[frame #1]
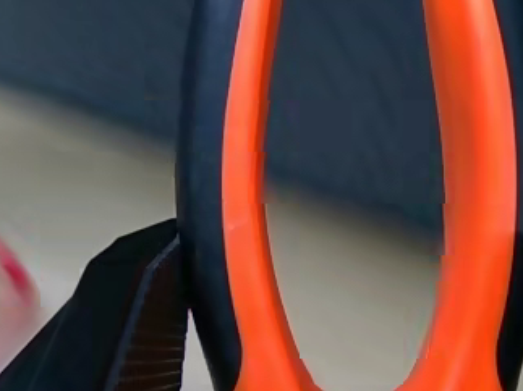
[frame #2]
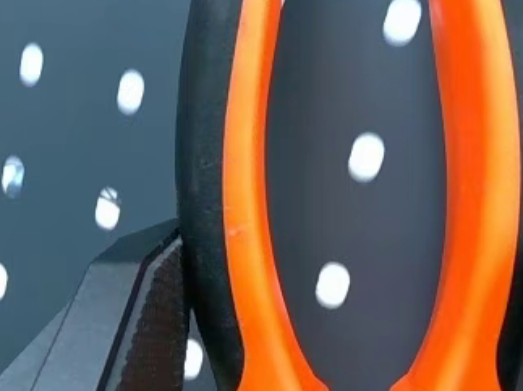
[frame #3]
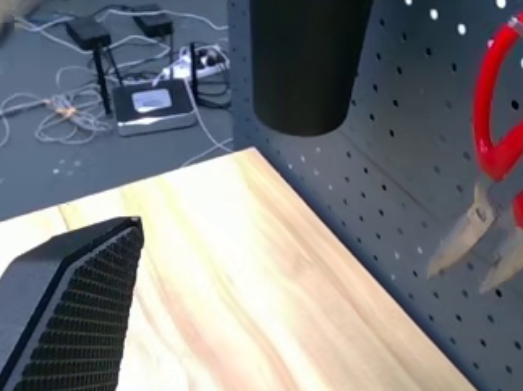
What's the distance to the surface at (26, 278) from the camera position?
~78 mm

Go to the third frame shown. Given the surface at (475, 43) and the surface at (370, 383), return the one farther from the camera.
The surface at (370, 383)

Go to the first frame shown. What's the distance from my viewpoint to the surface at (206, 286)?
~84 mm

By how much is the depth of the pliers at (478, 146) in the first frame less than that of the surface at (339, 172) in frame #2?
28 mm

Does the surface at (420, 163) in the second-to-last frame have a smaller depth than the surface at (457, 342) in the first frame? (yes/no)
No

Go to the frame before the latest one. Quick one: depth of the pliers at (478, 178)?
~85 mm

